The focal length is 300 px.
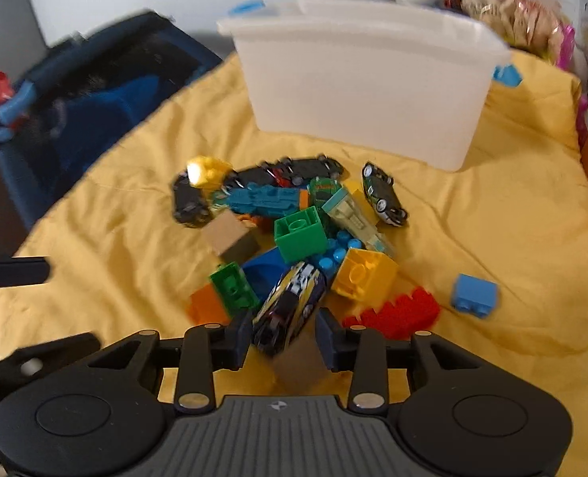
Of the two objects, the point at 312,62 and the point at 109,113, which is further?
the point at 109,113

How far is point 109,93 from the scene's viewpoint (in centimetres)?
47.2

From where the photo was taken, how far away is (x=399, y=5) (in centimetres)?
24.0

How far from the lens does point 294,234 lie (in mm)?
170

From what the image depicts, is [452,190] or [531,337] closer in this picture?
[531,337]

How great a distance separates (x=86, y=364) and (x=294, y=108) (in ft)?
0.85

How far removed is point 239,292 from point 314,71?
18.4 centimetres

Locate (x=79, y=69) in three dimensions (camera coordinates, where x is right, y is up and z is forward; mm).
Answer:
(-344, 281, 329)

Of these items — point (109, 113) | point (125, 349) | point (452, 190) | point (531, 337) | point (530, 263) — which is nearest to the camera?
point (125, 349)

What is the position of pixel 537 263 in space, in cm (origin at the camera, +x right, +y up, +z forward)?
(20.0, -1.8, 18.2)

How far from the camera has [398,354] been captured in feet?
0.28

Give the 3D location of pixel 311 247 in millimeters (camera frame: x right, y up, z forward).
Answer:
(10, -5, 176)

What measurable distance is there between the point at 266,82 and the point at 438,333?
0.813 feet

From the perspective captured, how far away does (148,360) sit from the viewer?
71mm

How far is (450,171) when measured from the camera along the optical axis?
24.5 cm

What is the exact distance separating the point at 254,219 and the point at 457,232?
0.521 feet

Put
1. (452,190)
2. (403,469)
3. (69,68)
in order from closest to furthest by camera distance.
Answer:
(403,469), (452,190), (69,68)

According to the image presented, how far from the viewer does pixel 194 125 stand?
312 millimetres

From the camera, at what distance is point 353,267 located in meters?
0.18

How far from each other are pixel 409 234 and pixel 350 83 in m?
0.13

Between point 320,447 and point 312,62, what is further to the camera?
point 312,62

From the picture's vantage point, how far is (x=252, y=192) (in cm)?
20.8

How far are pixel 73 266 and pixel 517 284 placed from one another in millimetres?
368
